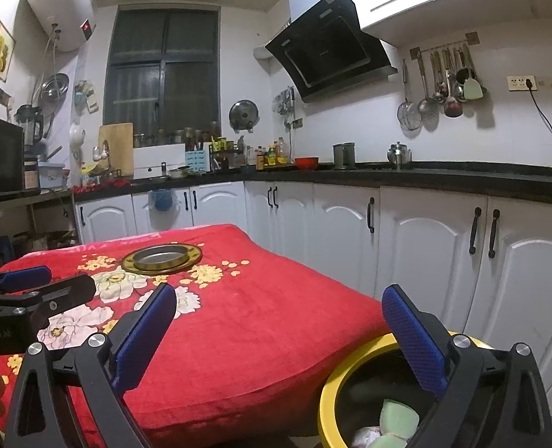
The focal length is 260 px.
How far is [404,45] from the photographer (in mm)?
1038

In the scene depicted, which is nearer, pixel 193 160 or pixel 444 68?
pixel 444 68

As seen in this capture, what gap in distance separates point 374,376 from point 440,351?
31.9 cm

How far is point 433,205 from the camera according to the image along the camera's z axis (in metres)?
0.64

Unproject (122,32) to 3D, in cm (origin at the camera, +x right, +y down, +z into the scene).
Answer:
(-156.5, -191.0, 165.7)

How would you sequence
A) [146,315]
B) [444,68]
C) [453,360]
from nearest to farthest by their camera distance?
[453,360] < [146,315] < [444,68]

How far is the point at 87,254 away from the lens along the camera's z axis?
21.57 inches

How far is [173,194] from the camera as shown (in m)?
1.64

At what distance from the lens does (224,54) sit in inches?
84.76

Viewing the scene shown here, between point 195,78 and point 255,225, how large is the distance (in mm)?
1613

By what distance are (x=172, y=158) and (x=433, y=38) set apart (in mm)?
2166

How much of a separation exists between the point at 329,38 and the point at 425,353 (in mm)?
1695

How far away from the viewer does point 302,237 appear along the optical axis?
4.336 feet

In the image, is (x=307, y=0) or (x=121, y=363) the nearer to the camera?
(x=121, y=363)

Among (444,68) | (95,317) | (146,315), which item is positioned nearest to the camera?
(146,315)

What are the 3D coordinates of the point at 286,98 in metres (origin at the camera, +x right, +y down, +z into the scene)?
(0.098, -1.159, 2.164)

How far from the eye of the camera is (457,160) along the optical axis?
98.8 centimetres

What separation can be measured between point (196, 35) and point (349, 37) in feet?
5.90

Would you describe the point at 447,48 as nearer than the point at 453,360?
No

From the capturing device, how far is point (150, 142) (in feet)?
6.64

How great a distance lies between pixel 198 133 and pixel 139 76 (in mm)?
893

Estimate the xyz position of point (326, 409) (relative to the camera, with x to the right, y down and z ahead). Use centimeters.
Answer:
(5.5, 20.7, 22.4)

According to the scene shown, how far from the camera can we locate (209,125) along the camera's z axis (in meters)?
2.24
